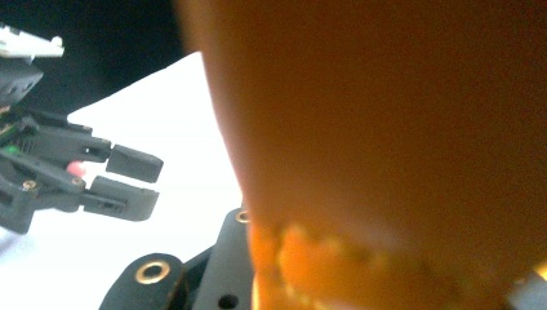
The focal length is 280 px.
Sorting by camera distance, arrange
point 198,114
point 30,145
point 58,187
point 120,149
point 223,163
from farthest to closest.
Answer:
point 198,114 > point 223,163 > point 120,149 > point 30,145 > point 58,187

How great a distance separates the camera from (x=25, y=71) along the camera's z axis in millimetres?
163

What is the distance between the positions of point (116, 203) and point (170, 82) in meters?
0.292

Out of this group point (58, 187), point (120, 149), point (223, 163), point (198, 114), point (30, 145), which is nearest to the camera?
point (58, 187)

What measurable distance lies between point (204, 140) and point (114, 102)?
17.2cm

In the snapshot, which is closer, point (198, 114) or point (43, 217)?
point (43, 217)

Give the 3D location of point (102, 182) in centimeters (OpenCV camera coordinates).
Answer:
(-10.3, 1.6, 16.9)

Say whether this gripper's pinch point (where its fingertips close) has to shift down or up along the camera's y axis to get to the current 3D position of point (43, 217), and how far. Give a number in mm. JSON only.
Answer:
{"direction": "down", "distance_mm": 46}

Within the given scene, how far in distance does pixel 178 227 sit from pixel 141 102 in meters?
0.227

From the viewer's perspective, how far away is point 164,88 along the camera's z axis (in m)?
0.406

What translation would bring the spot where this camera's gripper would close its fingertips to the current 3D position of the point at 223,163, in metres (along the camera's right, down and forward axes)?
(-0.058, -0.001, 0.168)

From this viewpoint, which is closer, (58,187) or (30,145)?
(58,187)

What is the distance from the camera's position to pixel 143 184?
0.248 metres

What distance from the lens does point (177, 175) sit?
0.273m

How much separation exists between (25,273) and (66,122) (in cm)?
11.5

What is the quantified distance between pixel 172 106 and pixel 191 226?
0.650ft

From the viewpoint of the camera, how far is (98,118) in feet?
1.174

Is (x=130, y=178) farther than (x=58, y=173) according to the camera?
Yes

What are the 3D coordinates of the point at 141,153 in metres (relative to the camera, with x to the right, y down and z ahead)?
(-0.106, -0.002, 0.226)

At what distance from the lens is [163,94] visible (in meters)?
0.391

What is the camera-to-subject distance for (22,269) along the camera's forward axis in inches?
8.18

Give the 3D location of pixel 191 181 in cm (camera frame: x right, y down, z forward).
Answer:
(-7.6, 2.4, 26.5)

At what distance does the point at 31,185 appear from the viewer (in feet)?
0.465

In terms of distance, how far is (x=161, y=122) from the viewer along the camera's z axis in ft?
1.125

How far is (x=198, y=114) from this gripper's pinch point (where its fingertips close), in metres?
0.266

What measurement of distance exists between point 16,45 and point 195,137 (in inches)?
6.89
